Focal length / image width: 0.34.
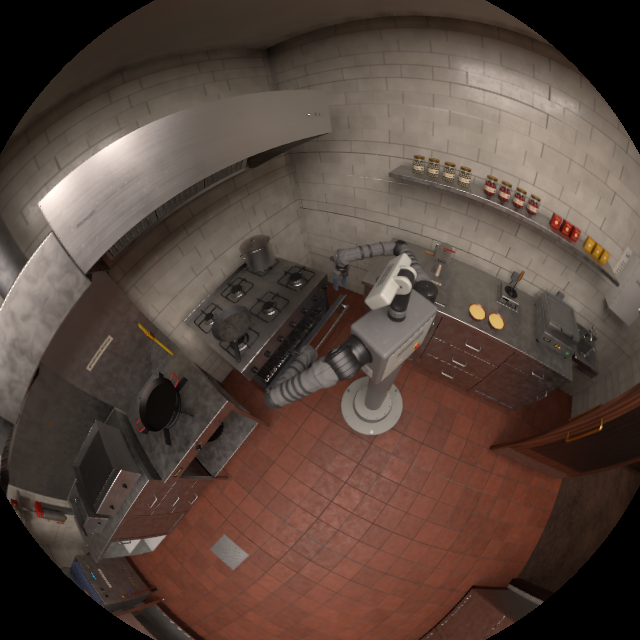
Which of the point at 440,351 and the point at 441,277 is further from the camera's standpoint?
the point at 440,351

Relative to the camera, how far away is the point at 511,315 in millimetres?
1085

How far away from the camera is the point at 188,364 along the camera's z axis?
4.274 ft

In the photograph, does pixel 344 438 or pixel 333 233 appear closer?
pixel 344 438

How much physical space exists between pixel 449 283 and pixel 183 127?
162.6 centimetres

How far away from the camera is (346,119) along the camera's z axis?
3.513ft

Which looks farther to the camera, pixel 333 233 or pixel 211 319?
pixel 333 233

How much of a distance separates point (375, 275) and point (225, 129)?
123.6 cm

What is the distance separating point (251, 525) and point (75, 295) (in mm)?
2040

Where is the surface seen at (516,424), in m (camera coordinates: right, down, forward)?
(1.938, 1.030, 1.332)

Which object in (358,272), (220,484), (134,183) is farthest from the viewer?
(358,272)

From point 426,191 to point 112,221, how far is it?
1.686m

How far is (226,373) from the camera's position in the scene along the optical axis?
83.12 inches

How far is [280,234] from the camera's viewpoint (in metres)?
1.986

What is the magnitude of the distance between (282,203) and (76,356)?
206.4 centimetres

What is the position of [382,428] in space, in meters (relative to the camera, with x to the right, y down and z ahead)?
(0.520, 0.903, 1.601)

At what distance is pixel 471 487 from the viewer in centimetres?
113.8

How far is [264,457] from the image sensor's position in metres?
1.601

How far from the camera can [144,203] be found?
39.1cm

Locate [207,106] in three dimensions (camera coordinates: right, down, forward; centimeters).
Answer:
(-33.7, -64.0, 35.8)

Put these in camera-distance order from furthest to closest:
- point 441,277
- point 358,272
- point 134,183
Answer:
point 358,272 > point 441,277 > point 134,183

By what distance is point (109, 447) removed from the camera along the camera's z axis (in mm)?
692

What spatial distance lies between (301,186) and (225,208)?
816mm
